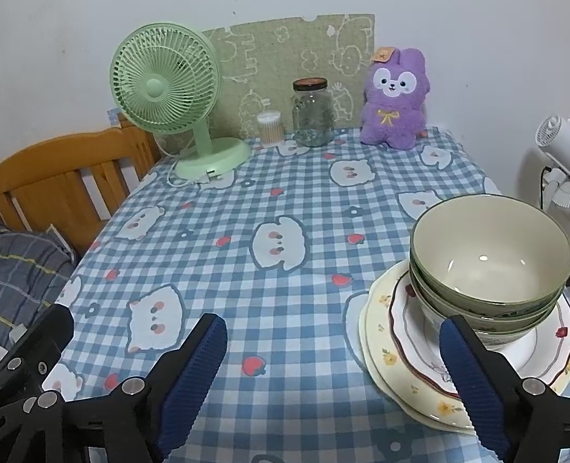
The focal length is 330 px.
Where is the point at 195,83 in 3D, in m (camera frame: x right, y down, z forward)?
(-0.155, -0.243, 0.494)

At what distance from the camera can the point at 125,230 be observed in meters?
0.52

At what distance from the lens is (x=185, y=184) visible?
62.3 cm

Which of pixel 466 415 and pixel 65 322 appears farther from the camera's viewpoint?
pixel 466 415

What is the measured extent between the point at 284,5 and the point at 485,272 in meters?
0.64

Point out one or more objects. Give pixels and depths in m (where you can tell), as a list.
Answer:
- green fan [165, 91]: 0.493 m
- cotton-swab tub [269, 127]: 0.676 m
- purple plush [394, 102]: 0.584 m
- glass jar [312, 114]
- checked table [282, 272]: 0.393 m

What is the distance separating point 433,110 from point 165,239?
0.64 metres

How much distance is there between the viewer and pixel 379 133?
62.5cm

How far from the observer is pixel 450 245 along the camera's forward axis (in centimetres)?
24.4

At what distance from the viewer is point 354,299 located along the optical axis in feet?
1.13

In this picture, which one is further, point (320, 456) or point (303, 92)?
point (303, 92)

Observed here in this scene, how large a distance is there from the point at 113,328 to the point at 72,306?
10.2cm

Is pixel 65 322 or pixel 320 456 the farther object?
pixel 320 456

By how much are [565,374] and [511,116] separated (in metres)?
0.73

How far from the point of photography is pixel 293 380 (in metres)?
0.28

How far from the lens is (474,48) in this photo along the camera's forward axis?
57.6cm

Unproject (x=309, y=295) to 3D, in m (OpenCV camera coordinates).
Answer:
(0.027, 0.071, 0.360)

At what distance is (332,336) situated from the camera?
0.31 metres
